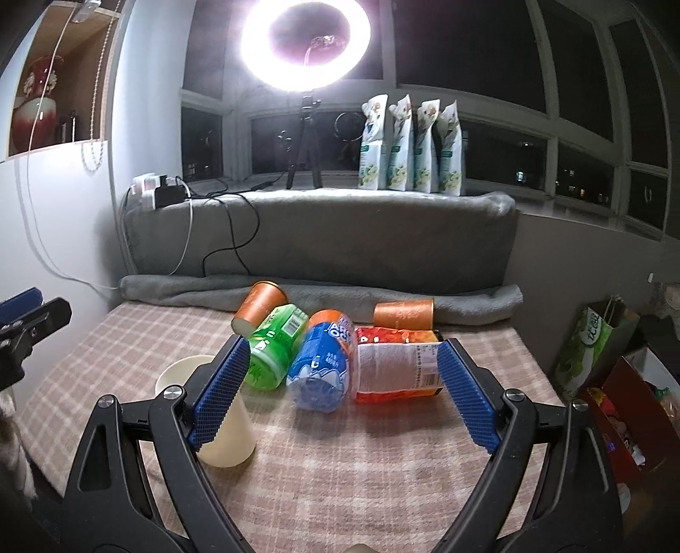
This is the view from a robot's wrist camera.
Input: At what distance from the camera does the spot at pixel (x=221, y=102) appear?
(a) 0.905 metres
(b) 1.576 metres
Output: (a) 0.905 metres
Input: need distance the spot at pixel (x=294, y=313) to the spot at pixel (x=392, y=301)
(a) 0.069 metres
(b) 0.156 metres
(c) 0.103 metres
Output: (b) 0.156 metres
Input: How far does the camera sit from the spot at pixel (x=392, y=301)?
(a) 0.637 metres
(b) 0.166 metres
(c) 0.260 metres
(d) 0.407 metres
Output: (d) 0.407 metres
